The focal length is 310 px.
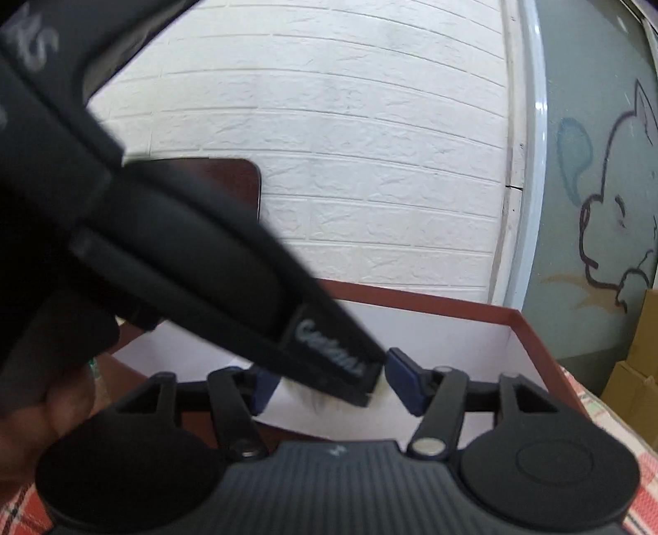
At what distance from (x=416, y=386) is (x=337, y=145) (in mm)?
454

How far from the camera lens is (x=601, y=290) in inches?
24.41

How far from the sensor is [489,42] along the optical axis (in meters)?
0.452

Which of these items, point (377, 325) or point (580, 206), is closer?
point (377, 325)

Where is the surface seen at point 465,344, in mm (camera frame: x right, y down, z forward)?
(114, 63, 233)

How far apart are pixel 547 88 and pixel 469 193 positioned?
339 millimetres

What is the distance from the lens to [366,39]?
0.435 meters

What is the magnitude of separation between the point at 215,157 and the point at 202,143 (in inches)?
1.40

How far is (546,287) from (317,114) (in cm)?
61.0

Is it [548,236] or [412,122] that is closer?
[412,122]

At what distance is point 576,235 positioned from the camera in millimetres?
562

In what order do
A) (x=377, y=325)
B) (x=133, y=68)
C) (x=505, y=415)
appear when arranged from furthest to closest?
1. (x=133, y=68)
2. (x=377, y=325)
3. (x=505, y=415)

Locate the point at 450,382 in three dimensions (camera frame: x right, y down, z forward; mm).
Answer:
(37, 35, 84)

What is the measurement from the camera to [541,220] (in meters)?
0.538

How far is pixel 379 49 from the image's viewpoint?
0.443 meters

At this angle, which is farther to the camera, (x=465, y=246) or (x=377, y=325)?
(x=465, y=246)

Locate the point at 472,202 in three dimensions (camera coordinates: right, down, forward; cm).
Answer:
(27.3, -12.7, 53.3)

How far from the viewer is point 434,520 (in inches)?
1.33

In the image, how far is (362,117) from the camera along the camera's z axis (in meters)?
0.472

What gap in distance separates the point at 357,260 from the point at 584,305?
0.658 meters

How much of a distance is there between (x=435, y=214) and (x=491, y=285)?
202 mm

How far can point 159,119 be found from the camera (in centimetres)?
42.3

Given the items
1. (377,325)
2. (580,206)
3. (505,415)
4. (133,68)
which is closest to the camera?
(505,415)
